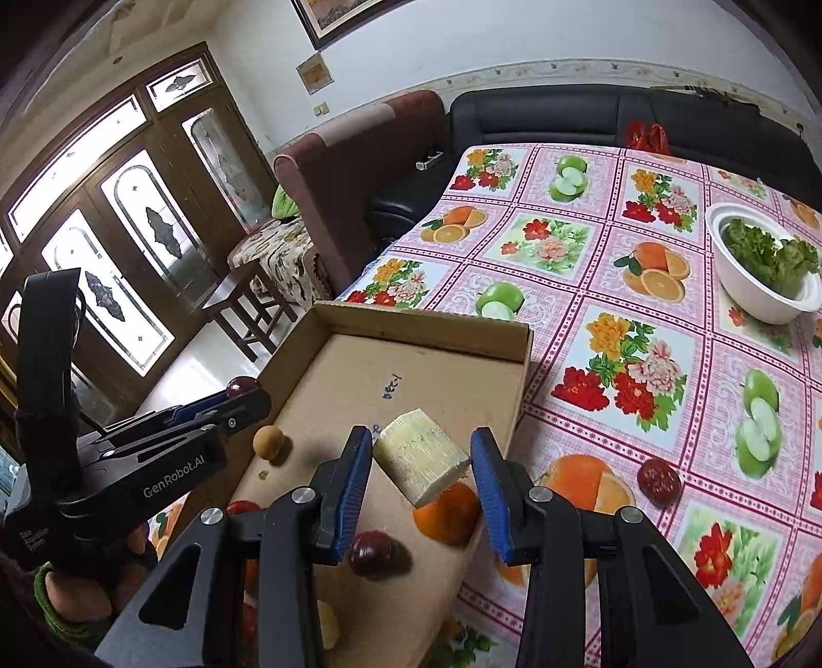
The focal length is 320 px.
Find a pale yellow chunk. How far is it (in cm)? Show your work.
Pixel: (415, 453)
Opposite edges: (390, 480), (445, 433)
Apparent size = √((445 - 390)² + (480 - 433)²) = 72 px
True size ≈ 2.9 cm
Depth = focal length · true size / apparent size = 320 · 2.9 / 72 = 12.9 cm
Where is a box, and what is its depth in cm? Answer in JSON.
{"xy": [332, 374], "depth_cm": 27.5}
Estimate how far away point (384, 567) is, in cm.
14.6
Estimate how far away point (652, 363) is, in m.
0.186
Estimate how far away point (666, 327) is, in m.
0.197
